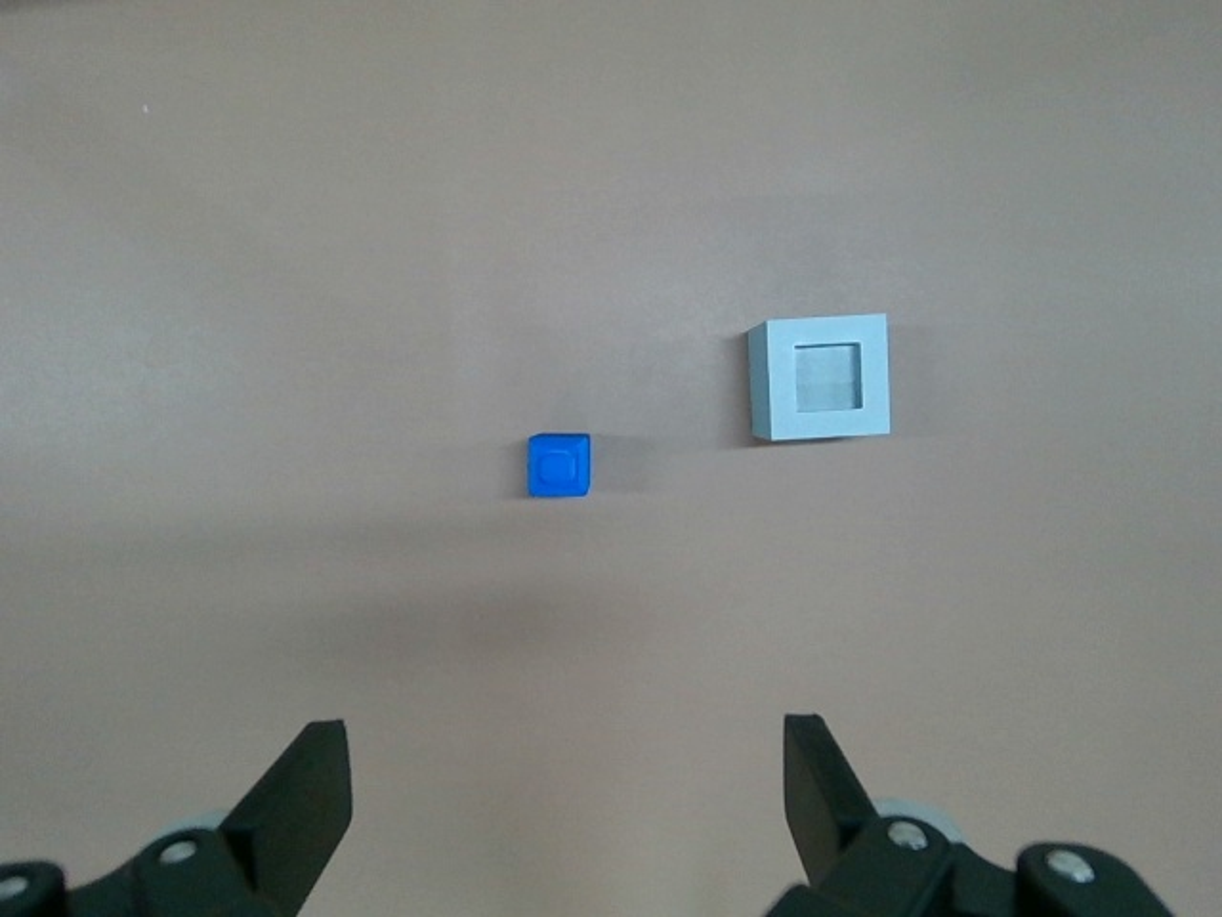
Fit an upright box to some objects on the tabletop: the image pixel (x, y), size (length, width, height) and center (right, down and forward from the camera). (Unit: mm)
1. light blue square block: [812, 377], [97, 90, 73], [159, -63, 584] mm

